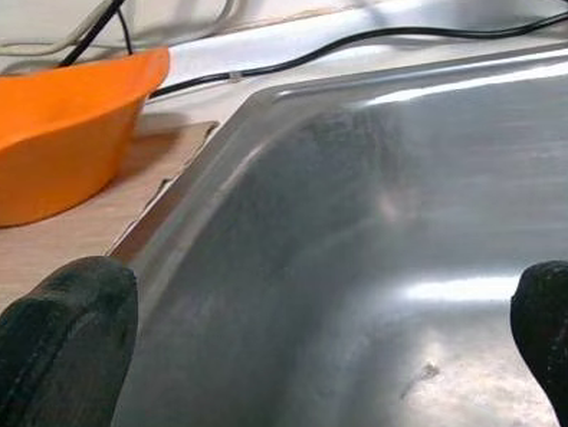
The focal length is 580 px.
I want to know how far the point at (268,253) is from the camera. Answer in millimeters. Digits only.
351
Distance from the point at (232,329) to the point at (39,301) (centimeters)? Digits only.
23.4
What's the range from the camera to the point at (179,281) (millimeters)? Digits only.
261
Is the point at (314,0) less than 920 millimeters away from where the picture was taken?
Yes
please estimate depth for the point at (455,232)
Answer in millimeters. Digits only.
439
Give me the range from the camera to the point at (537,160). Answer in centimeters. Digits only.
40.1
